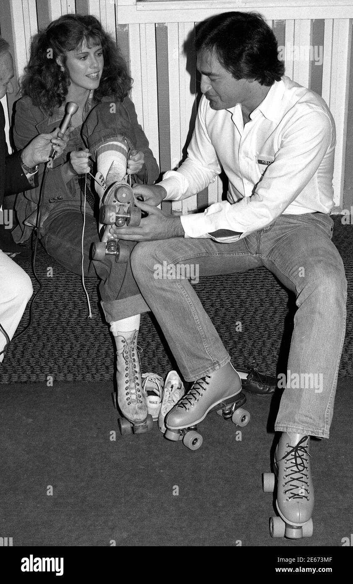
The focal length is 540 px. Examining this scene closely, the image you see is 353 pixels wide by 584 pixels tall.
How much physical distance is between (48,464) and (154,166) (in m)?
1.06

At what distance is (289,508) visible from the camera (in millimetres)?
1251

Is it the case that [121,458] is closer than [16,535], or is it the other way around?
[16,535]

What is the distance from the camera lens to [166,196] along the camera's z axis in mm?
1727

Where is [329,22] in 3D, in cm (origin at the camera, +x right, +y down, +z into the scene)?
(64, -112, 226)

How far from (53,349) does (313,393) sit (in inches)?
38.6

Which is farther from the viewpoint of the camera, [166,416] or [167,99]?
[167,99]

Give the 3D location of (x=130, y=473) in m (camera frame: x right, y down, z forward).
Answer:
(-0.13, 0.51, 1.51)

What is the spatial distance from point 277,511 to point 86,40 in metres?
1.60

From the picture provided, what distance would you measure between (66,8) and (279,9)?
0.89 metres

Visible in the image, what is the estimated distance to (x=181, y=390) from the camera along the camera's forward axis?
1.73m

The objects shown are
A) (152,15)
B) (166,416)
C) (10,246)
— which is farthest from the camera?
(152,15)

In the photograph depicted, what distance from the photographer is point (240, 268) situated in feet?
5.57

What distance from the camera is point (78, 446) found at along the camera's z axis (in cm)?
163

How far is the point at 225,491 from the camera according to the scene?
4.69 feet

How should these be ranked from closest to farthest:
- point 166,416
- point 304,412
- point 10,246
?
point 304,412, point 166,416, point 10,246

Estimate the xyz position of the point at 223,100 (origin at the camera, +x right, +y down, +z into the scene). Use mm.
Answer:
(140, -565, 1598)

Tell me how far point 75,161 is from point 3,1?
3.45ft

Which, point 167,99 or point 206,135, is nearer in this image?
point 206,135

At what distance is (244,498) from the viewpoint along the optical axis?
1.40 m

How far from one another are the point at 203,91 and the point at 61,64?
1.93 feet

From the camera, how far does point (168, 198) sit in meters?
1.75

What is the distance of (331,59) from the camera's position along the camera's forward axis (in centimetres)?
230
